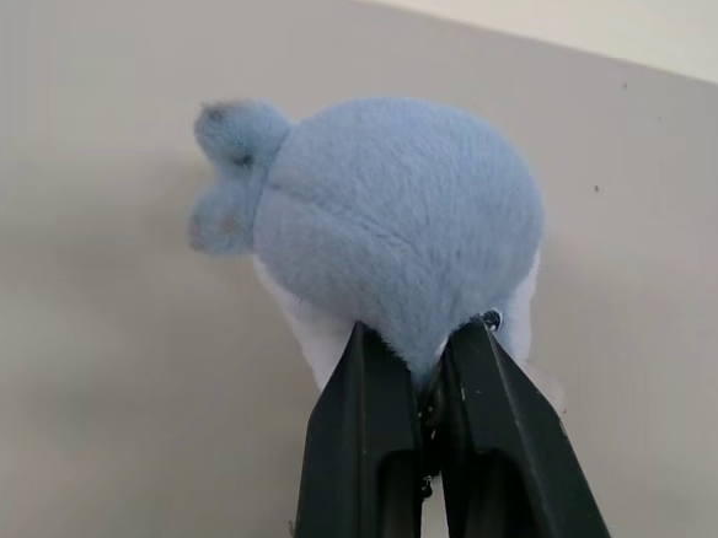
Let me know the depth of the point at (403, 359). Tell me briefly. -> Its depth is about 7.1 centimetres.
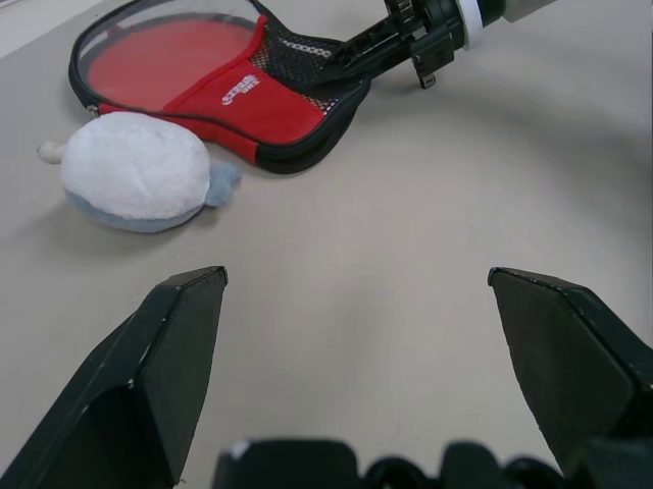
Let me know the depth of the point at (358, 340). Tell me briefly. -> Its depth is about 18.8 centimetres.
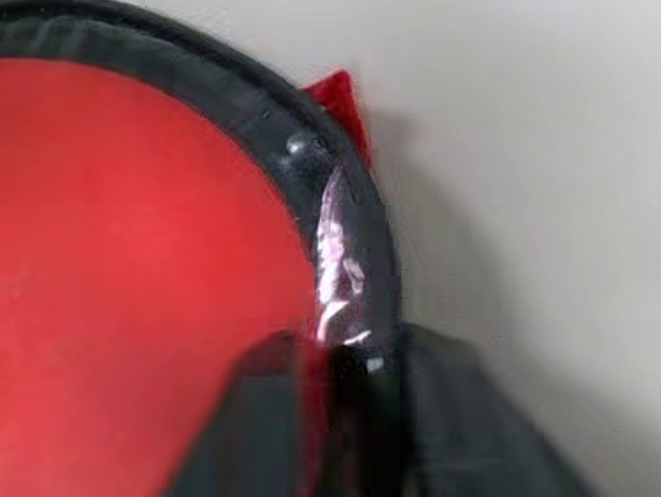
Let me know the depth of the point at (62, 275). Tell me briefly. -> Its depth is about 12.4 centimetres.
